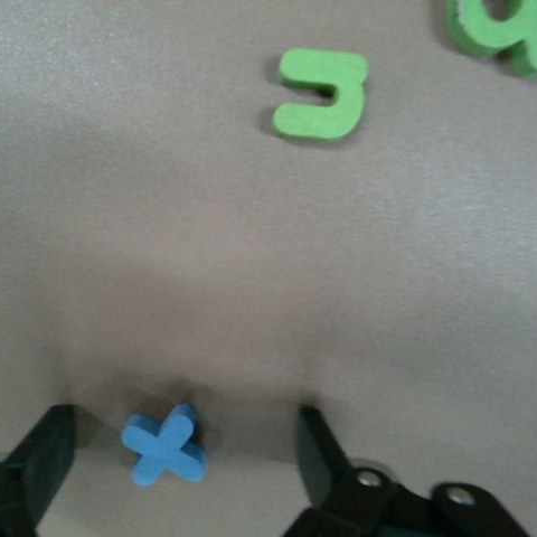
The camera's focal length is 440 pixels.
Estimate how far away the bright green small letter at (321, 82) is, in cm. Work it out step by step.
True size: about 2.4 cm
Opposite edges: (315, 139), (325, 50)
Size in pixels = sqrt((325 - 315)^2 + (139 - 50)^2) = 90 px
Depth = focal length * true size / size in pixels = 440 * 2.4 / 90 = 11.7 cm
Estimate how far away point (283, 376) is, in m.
0.142
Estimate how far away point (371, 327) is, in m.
0.138
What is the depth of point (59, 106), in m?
0.131
